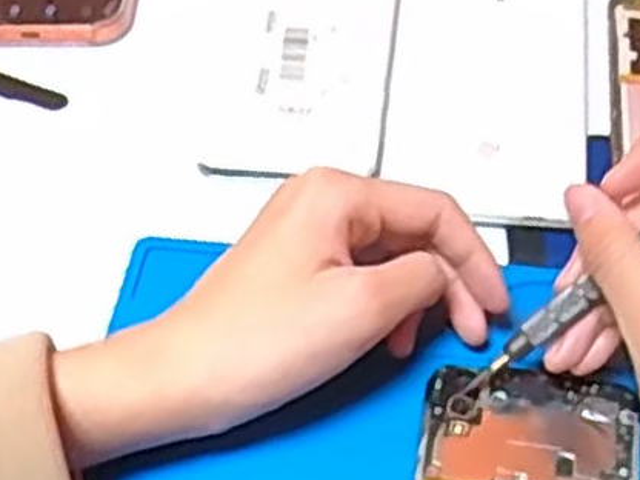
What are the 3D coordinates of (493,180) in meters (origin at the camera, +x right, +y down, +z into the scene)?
(0.068, -0.023, 0.421)

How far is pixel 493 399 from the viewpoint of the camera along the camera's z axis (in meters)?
0.352

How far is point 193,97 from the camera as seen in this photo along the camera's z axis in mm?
456

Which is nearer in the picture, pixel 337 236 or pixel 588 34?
pixel 337 236

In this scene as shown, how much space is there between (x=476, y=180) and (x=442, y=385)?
98 millimetres

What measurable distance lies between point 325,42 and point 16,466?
0.242m

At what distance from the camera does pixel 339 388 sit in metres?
0.363

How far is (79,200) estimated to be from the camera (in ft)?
1.418

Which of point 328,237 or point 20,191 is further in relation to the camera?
point 20,191

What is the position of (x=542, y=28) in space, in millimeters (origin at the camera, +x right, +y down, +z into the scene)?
(98, -93, 474)

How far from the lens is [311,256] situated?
0.331 m

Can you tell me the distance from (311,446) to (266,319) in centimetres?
5.8

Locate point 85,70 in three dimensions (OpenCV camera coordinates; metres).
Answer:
(-0.100, -0.073, 0.477)

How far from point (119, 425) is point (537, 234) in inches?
7.04

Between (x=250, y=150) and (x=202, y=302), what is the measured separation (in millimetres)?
116

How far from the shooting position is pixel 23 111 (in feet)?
1.524

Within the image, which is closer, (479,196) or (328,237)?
(328,237)

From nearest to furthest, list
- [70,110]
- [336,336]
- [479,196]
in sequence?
[336,336] < [479,196] < [70,110]

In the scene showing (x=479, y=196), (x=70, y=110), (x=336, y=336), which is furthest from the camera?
(x=70, y=110)

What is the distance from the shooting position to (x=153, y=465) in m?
0.345

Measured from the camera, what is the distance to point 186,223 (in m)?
0.420

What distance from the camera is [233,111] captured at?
44.8 cm
